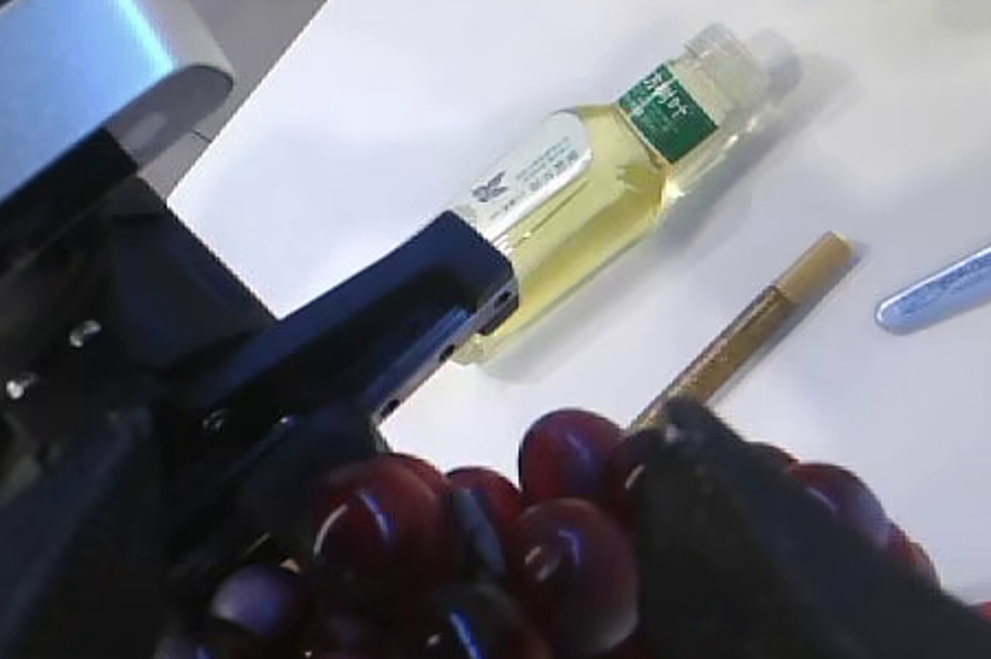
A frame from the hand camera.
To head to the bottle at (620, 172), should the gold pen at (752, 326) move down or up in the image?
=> up
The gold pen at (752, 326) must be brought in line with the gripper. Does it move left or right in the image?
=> left
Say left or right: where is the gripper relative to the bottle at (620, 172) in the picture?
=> left
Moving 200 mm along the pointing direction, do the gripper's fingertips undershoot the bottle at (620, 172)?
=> Yes
